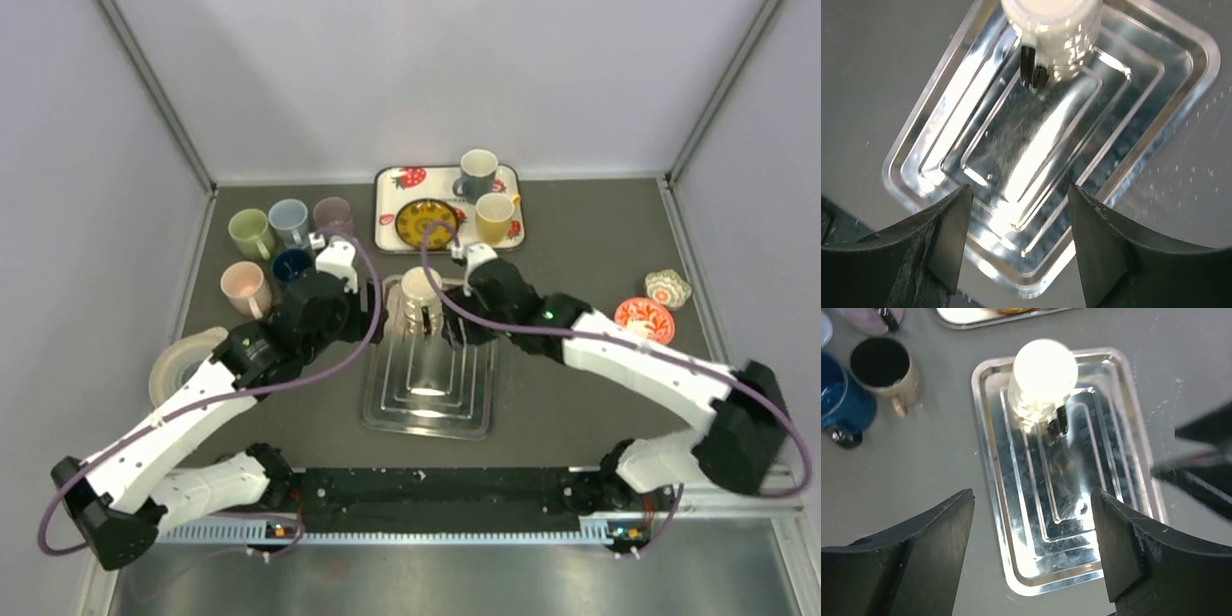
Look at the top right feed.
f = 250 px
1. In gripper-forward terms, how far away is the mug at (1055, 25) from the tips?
~4.8 inches
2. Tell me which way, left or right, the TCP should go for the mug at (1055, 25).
right
